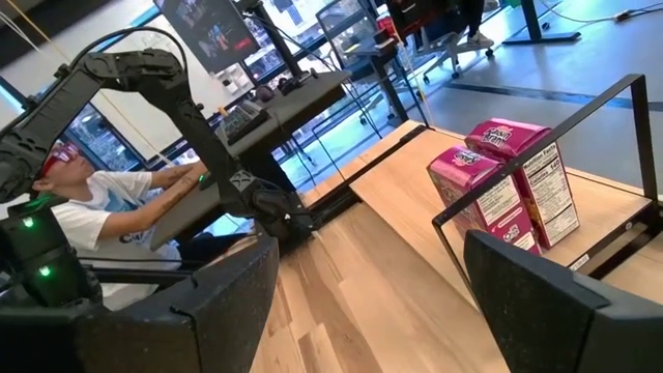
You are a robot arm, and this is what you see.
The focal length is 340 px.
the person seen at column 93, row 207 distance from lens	118.8 cm
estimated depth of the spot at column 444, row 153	33.2 cm
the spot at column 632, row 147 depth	153.8 cm
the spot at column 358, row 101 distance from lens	337.7 cm
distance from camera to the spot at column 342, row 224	65.5 cm
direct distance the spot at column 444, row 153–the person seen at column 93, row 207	130.4 cm
